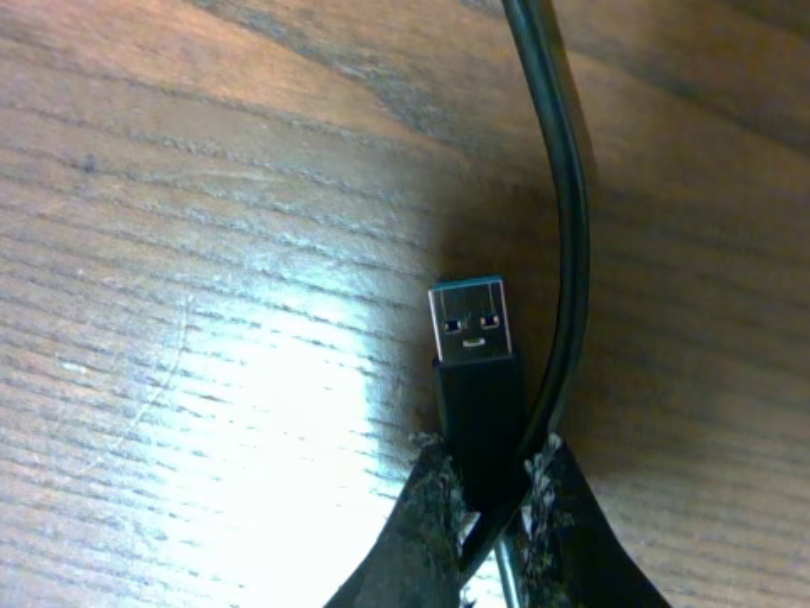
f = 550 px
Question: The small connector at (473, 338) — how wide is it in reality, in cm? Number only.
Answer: 1.1

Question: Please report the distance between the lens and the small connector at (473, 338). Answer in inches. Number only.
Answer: 3.5

